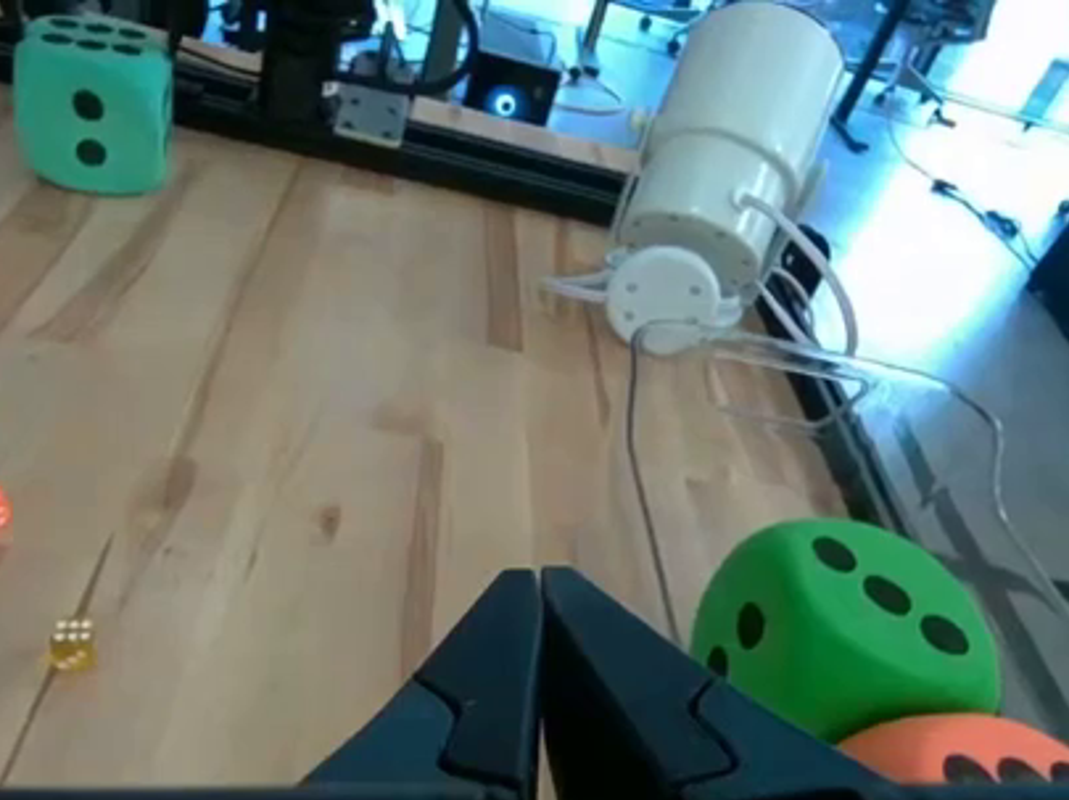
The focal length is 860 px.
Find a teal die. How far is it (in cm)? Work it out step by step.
Pixel: (93, 67)
Endpoints: (14, 105), (170, 105)
Apparent span = 170 − 14 = 156 px
Actual span ≈ 8.6 cm
Depth = focal length × actual span ÷ apparent span = 860 × 8.6 ÷ 156 = 47.4 cm
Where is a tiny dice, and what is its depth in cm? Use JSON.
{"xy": [75, 632], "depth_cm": 29.3}
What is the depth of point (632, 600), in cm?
38.2
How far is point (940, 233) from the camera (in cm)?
350.9
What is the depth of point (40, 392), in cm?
38.9
